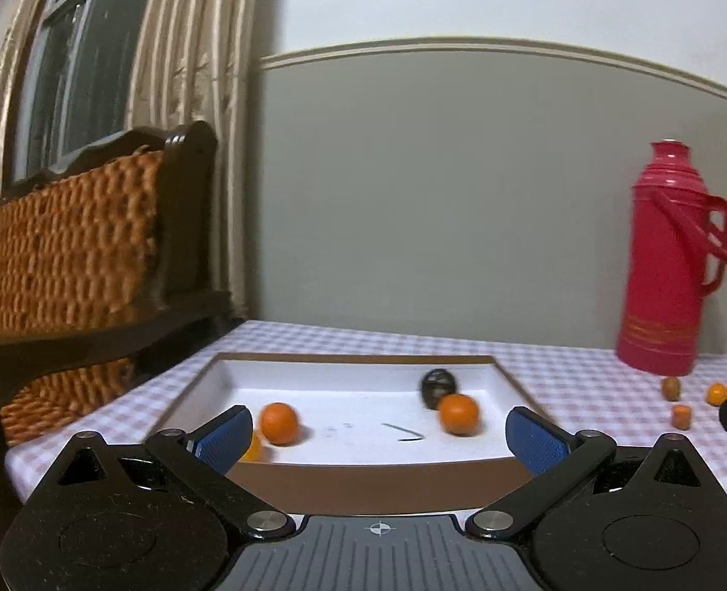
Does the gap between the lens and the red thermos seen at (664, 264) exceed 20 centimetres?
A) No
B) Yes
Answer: B
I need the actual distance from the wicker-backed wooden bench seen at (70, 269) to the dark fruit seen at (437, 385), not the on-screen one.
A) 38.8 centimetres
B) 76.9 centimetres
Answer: B
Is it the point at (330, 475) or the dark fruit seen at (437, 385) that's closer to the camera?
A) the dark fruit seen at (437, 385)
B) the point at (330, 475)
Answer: B
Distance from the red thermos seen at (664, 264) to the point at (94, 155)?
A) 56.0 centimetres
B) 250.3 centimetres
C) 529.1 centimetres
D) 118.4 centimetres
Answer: D
